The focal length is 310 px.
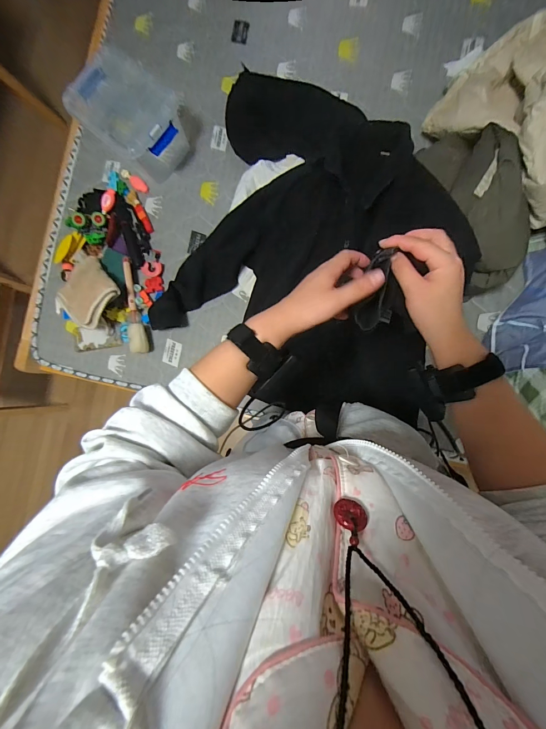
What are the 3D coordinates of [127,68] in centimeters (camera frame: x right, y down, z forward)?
(-37.0, -75.0, 79.4)

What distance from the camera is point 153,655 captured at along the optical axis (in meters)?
0.117

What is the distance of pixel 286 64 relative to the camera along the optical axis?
2.819ft

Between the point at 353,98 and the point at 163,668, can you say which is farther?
the point at 353,98

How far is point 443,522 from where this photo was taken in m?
0.176

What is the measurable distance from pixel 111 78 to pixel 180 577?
1096mm

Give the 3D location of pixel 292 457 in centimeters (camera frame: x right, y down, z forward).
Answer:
(1.5, 7.1, 24.1)

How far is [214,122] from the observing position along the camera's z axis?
0.888 meters

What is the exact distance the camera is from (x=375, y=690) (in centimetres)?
13.0

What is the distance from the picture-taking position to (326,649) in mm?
129

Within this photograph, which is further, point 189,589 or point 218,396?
point 218,396

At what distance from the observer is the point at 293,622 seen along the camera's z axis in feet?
0.447

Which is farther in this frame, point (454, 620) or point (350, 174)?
point (350, 174)

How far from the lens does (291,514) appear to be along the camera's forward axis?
0.187 m

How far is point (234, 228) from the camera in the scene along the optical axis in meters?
0.801

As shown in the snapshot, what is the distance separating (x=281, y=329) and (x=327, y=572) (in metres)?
0.219

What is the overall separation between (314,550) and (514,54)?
1062 millimetres

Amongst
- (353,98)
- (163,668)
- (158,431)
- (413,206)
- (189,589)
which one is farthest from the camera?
(353,98)

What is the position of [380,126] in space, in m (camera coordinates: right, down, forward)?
(0.207, -0.459, 0.604)

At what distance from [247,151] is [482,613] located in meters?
1.029

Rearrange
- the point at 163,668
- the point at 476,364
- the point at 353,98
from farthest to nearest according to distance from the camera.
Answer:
1. the point at 353,98
2. the point at 476,364
3. the point at 163,668

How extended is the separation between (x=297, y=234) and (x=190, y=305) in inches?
13.35

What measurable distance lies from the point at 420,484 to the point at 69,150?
124.3 cm
